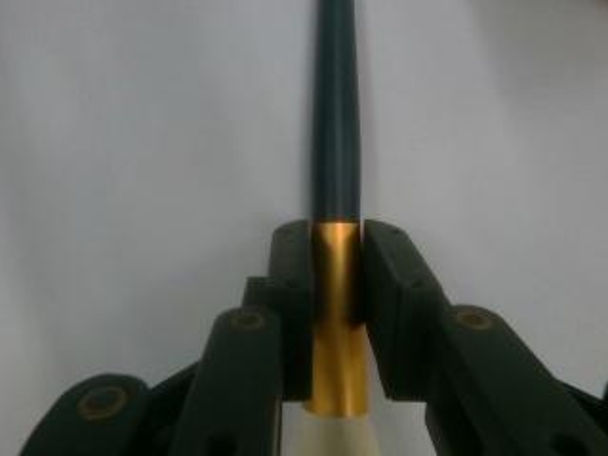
the point at (130, 144) depth value: 11.5 centimeters
the point at (485, 285) depth estimate: 11.7 centimeters
the point at (21, 231) depth: 11.3 centimeters
camera-to-point at (591, 231) distance: 11.9 centimeters
estimated 3D distance, the point at (485, 285) to the point at (591, 231): 3.5 centimeters
the point at (60, 302)–the point at (21, 231) distance: 2.2 centimeters
distance between the point at (130, 144) and the point at (182, 168): 1.6 centimeters
